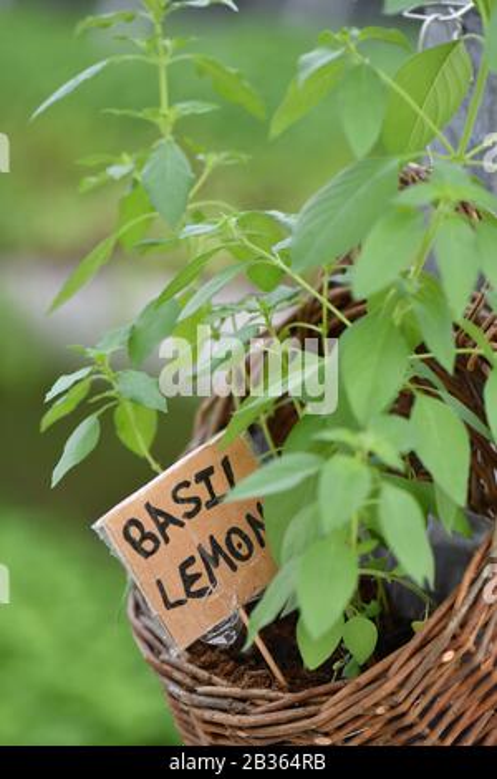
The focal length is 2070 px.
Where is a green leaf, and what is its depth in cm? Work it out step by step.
Location: (373, 363)
Edge pixels: (365, 421), (378, 312)
Apparent span = sqrt((378 - 365)^2 + (421 - 312)^2) = 110 px
Physical span ≈ 4.9 cm
Distance = focal length * physical span / apparent span = 2070 * 4.9 / 110 = 92.2 cm
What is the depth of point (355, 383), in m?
0.911
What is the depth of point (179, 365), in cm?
109.4
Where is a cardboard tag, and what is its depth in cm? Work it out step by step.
Location: (193, 541)
Edge pixels: (181, 647), (204, 445)
Apparent span = sqrt((204 - 181)^2 + (647 - 445)^2) = 203 px
Physical span ≈ 10.5 cm
Distance = focal length * physical span / apparent span = 2070 * 10.5 / 203 = 107.1 cm
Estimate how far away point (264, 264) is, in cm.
108.6
